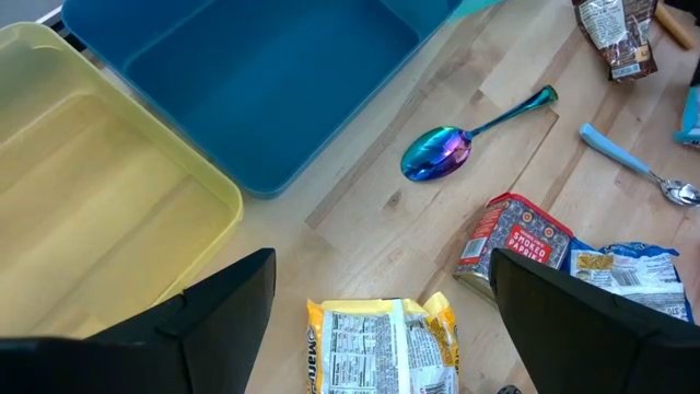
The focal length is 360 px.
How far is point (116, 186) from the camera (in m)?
0.269
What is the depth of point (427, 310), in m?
0.282
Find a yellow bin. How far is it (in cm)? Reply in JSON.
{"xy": [98, 208], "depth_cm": 26.2}
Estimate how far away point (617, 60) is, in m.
0.385
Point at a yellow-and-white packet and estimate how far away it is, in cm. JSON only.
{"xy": [382, 339], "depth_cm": 25.2}
